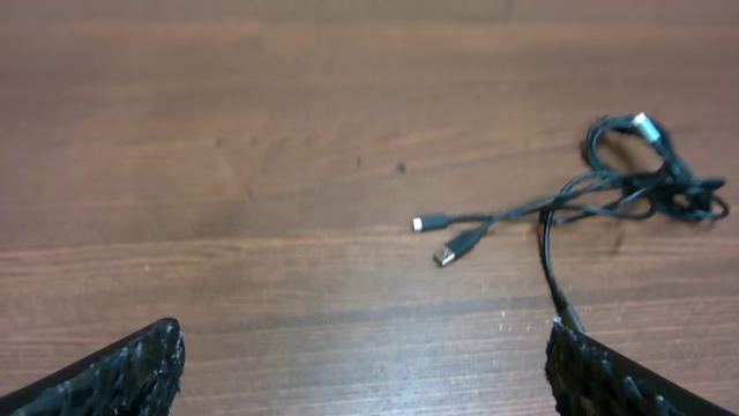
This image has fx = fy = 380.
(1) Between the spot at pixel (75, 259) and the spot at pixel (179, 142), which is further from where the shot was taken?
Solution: the spot at pixel (179, 142)
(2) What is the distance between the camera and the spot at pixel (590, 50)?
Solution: 0.533 metres
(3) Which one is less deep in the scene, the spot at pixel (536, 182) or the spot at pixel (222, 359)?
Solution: the spot at pixel (222, 359)
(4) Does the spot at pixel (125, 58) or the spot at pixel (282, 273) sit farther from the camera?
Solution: the spot at pixel (125, 58)
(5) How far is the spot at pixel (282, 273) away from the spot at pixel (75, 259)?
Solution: 0.160 metres
